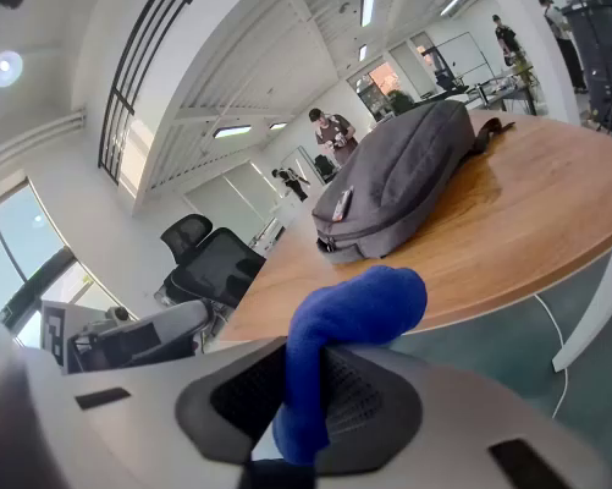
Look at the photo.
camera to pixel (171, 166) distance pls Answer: Approximately 304.4 centimeters.
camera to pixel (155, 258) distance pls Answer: Approximately 276.2 centimeters.
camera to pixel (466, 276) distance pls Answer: Approximately 17.8 centimeters.
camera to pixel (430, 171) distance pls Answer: Approximately 25.9 centimeters.
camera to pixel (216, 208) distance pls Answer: Approximately 427.6 centimeters.
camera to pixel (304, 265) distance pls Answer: Approximately 49.6 centimeters.
